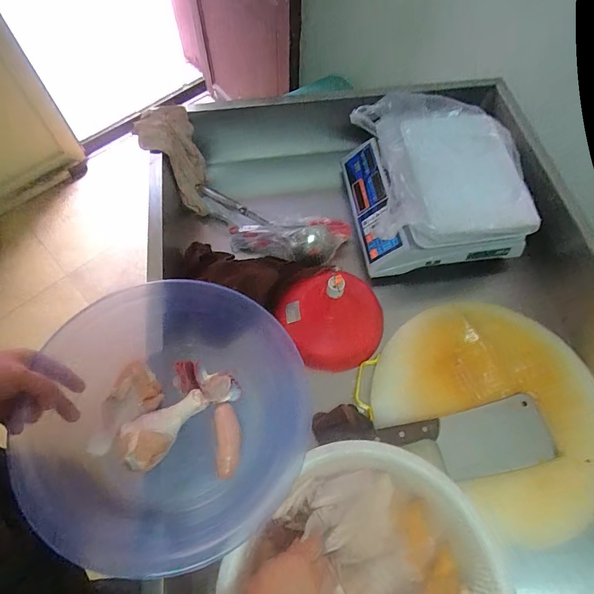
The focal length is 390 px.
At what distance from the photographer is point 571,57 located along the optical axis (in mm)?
959

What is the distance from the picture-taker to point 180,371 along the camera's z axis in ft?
1.790

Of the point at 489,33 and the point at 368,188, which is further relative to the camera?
the point at 489,33

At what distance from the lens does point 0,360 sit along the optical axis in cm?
39.4

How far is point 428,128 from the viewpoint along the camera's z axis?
67.3 cm

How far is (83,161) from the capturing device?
1.376 metres

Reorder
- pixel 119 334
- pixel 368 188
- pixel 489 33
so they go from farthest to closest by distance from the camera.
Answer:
pixel 489 33
pixel 368 188
pixel 119 334

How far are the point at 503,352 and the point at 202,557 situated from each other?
0.552 metres

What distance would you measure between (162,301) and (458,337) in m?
0.487

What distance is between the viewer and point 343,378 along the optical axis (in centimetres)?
70.1

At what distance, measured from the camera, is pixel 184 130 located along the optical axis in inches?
29.40

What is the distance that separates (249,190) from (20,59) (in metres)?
0.830

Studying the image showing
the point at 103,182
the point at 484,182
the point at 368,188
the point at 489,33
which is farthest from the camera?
the point at 103,182

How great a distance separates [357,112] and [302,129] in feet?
0.464

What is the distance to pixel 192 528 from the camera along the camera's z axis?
42.8cm

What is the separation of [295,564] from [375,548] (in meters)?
0.149

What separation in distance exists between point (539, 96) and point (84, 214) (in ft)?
5.176

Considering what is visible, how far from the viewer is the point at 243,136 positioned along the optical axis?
0.792 m

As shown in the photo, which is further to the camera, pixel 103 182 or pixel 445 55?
pixel 103 182

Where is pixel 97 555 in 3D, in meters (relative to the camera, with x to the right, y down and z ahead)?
(-0.193, 0.250, 0.374)

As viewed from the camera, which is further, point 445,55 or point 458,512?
point 445,55

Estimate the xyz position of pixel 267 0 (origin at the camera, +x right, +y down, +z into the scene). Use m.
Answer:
(-0.071, -0.712, 0.926)

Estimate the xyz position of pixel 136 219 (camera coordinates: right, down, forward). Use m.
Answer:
(-0.633, -0.305, 1.523)
